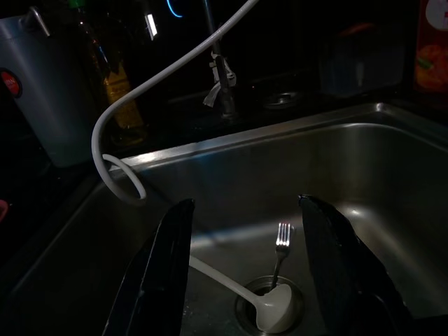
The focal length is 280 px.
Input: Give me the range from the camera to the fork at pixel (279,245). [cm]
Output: Approx. 48.3 cm.
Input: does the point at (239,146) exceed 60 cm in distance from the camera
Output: No.
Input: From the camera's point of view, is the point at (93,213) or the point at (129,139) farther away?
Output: The point at (129,139).
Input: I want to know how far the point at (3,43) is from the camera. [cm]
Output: Approx. 40.5 cm.
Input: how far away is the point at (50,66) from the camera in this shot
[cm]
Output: Approx. 42.8 cm.
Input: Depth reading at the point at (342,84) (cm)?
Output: Approx. 48.0 cm.
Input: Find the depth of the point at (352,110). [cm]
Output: Approx. 47.0 cm.
